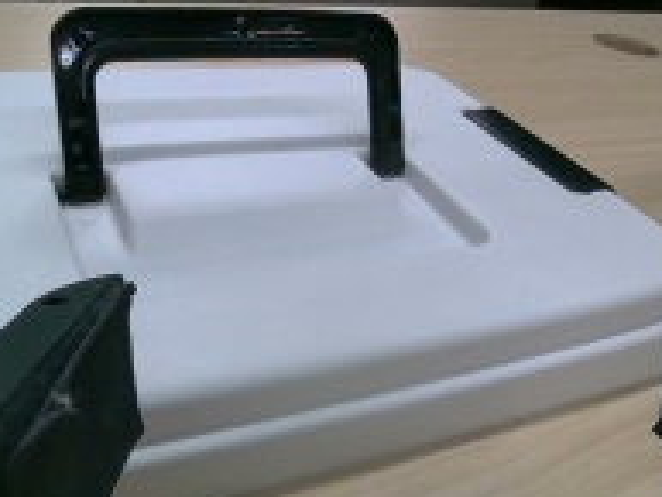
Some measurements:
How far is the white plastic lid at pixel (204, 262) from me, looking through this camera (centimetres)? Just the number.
19.0
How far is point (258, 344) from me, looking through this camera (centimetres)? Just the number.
16.4
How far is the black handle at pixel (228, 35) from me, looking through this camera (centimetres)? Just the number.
22.0
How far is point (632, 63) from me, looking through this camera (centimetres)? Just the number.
51.6
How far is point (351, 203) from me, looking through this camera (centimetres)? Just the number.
22.6
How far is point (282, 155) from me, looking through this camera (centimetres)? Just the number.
24.7
